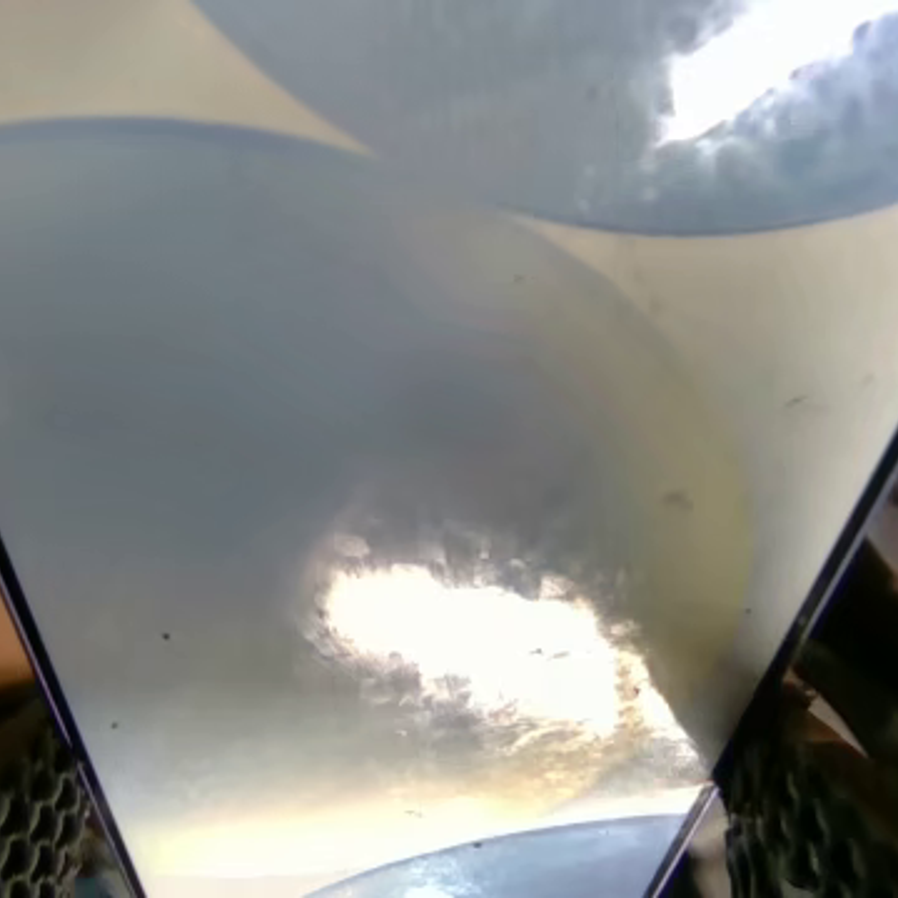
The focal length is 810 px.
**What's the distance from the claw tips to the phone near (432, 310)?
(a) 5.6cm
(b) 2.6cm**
a

